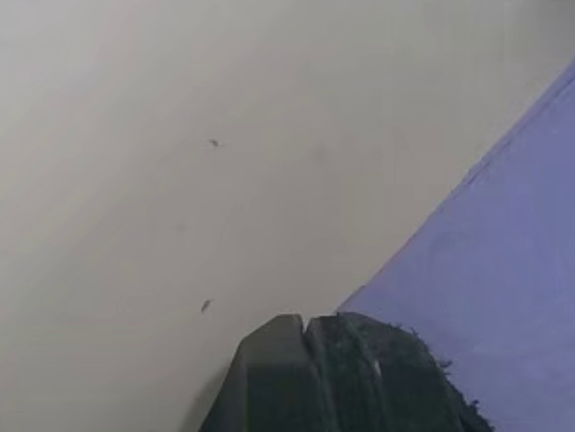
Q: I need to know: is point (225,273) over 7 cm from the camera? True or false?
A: True
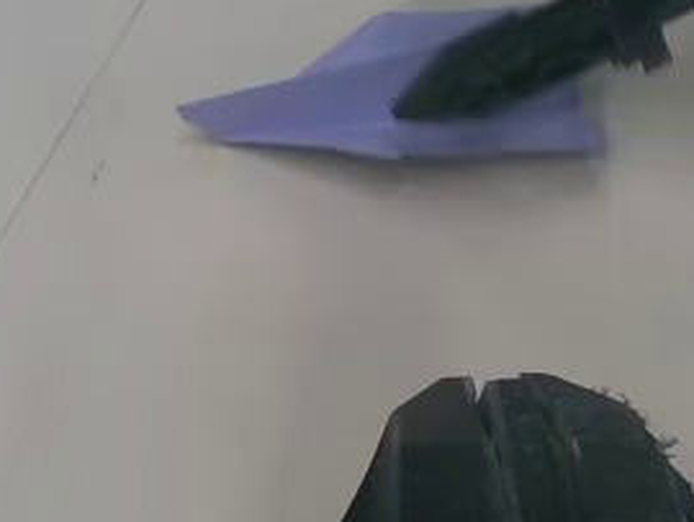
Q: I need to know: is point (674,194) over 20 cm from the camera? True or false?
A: True
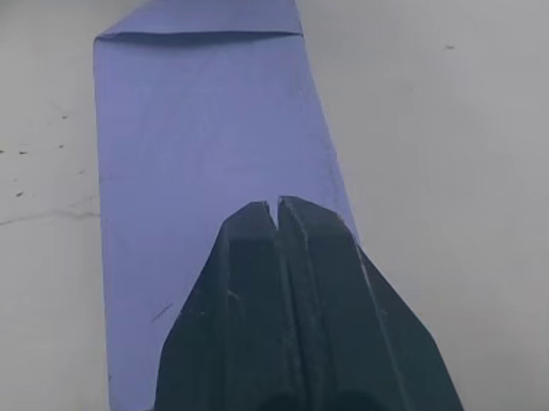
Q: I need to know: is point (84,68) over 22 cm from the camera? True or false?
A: False
